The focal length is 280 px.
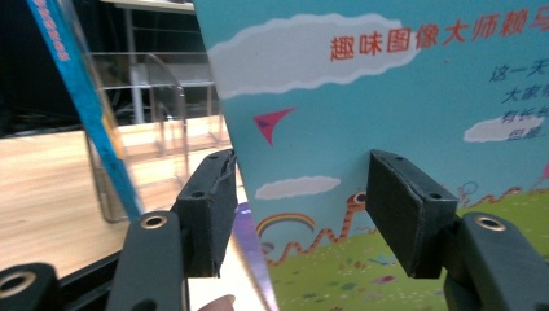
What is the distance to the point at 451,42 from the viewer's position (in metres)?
0.087

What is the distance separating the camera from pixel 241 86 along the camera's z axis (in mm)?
82

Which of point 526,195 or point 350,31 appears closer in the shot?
point 350,31

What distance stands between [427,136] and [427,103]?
1.3 centimetres

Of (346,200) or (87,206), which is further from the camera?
(87,206)

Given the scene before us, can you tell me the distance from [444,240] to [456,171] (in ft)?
0.199

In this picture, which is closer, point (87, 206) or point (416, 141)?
point (416, 141)

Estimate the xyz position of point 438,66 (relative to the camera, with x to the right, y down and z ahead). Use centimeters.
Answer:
(5.2, -2.9, 9.0)

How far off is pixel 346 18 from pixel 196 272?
8.2cm

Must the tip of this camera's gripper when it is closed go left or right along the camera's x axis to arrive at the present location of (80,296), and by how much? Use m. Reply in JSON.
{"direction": "left", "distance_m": 0.051}

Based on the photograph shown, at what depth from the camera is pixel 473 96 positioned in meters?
0.097

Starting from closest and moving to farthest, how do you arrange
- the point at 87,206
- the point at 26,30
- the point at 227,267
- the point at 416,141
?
1. the point at 416,141
2. the point at 227,267
3. the point at 87,206
4. the point at 26,30

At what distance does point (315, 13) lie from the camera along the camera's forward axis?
3.09 inches

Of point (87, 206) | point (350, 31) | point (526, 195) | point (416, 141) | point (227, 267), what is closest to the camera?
point (350, 31)

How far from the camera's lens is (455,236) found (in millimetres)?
65

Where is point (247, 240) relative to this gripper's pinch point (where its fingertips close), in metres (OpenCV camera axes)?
(-0.036, 0.072, 0.152)

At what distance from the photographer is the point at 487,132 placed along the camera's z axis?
10.6 centimetres

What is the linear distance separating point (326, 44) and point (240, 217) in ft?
0.757

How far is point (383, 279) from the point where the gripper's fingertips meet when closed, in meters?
0.077

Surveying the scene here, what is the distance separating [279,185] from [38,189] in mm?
315

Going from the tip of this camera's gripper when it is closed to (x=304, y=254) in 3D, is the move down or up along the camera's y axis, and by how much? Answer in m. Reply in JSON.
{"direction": "down", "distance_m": 0.034}

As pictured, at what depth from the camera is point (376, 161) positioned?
94 mm

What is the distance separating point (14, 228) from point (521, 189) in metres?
0.369

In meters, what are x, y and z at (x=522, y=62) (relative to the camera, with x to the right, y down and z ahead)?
(0.084, -0.032, 0.095)

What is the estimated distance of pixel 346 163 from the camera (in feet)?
0.328

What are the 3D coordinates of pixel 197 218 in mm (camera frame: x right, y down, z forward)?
(-20, 16, 71)

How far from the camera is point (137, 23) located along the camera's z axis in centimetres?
164.7
